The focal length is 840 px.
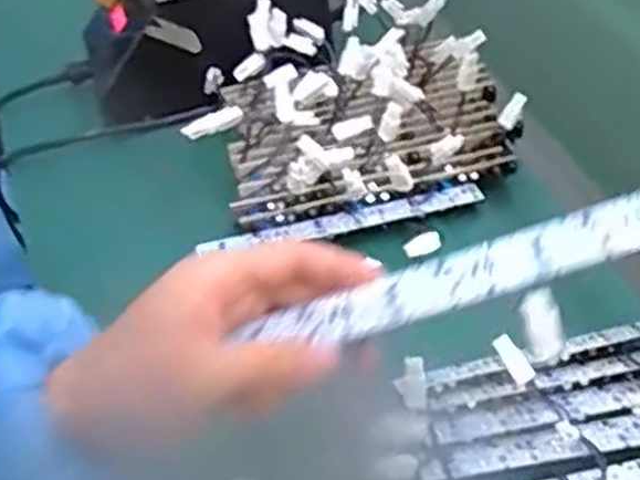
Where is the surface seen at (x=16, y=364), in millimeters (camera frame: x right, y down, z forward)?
(-120, 50, 349)

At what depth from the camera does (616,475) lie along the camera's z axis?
1.346 ft

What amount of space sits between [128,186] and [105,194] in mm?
20

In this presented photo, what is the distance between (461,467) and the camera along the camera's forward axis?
423 mm

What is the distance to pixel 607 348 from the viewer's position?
0.46 metres

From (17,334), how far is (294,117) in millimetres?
270

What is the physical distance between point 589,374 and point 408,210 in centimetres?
16.9

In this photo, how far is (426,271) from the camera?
35.4cm

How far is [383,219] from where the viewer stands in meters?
0.56

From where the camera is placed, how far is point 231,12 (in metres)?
0.64

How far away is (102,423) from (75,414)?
11 mm

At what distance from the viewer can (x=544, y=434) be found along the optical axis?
429 millimetres

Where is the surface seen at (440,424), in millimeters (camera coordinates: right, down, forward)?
(65, 98, 438)

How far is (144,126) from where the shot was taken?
675 mm

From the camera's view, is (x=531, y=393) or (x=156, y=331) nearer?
(x=156, y=331)

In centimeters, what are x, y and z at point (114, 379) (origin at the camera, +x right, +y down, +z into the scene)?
(-8.5, 5.9, 36.1)

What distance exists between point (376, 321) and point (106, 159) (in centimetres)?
40.3

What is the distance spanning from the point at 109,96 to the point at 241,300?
342 mm

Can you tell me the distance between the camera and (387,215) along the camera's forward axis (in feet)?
1.83
